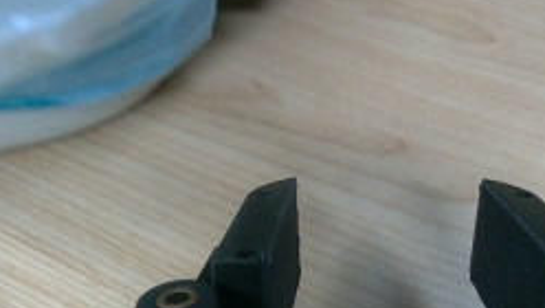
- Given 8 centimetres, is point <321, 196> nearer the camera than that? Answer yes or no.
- no
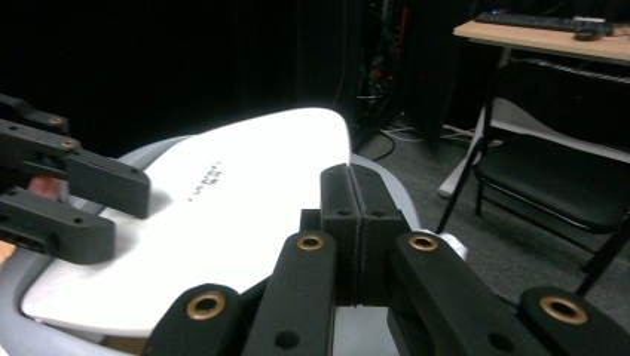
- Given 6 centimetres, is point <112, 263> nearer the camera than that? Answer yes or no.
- no
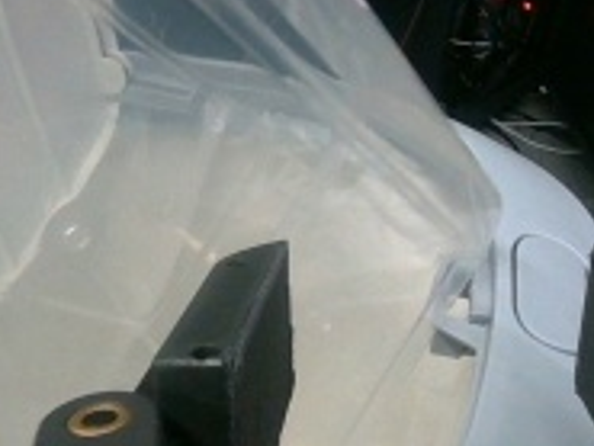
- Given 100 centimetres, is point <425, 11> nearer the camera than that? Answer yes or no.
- no
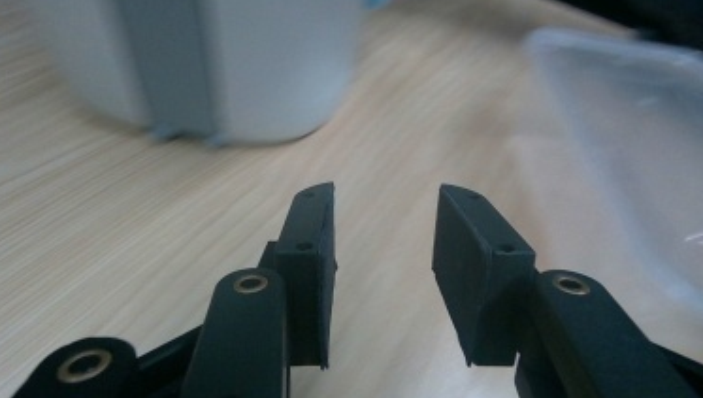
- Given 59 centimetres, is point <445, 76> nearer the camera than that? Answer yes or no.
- yes
